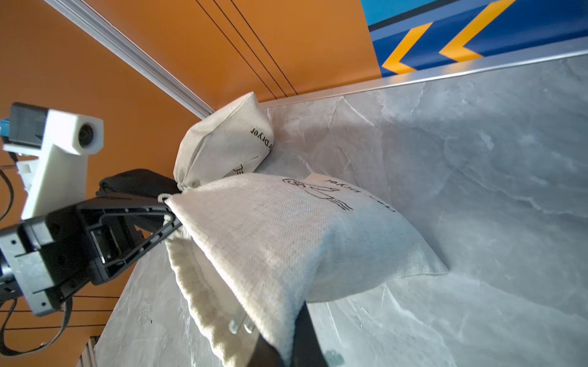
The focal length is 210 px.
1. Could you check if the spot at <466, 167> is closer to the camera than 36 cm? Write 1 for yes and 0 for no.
1
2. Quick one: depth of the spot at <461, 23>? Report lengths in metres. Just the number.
0.274
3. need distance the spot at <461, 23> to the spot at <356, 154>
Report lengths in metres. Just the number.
0.206
